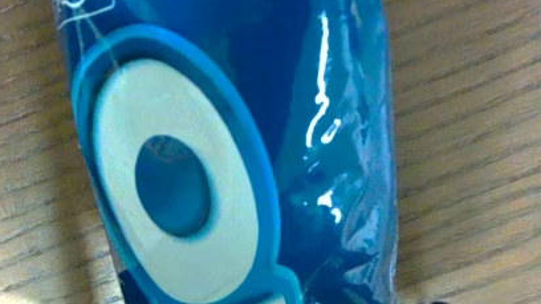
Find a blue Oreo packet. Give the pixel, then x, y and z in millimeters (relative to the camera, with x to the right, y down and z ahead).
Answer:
(224, 182), at (-5, 3, 48)

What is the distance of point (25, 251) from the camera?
0.092 metres

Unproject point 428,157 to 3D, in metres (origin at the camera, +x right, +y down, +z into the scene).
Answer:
(0.033, 0.001, 0.093)

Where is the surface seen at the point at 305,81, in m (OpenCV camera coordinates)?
(0.004, -0.008, 0.049)

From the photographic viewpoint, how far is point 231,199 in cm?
4.9

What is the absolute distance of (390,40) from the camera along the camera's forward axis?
0.283ft

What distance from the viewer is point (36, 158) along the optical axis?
8.7 centimetres

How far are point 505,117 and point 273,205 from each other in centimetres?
6.5

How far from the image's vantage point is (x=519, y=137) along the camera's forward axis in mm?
93

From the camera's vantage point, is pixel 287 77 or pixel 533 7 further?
pixel 533 7

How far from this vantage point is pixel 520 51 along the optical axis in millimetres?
88

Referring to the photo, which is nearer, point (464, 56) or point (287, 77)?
point (287, 77)

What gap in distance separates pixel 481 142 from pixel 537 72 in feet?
0.056

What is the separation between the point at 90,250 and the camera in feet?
0.306

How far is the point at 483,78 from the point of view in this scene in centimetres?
8.9

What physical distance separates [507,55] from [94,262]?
0.097 meters
